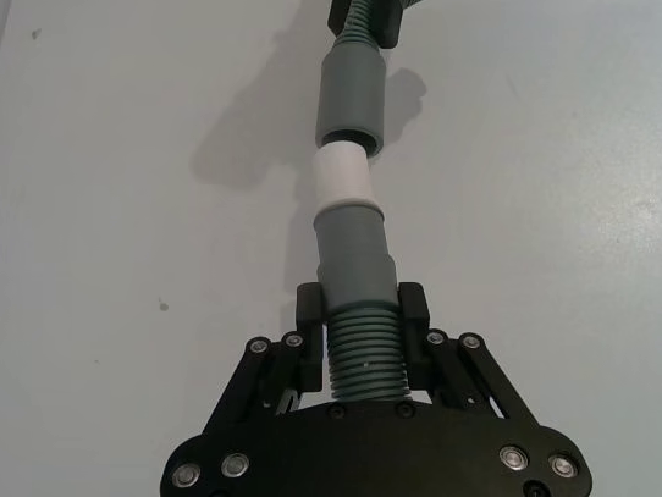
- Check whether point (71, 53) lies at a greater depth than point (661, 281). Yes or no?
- Yes.
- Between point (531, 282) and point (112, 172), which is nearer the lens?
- Point (531, 282).
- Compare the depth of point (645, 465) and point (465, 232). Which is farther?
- Point (465, 232).
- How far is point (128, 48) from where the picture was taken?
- 14.1 inches.
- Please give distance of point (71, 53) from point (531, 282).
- 14.5 inches.
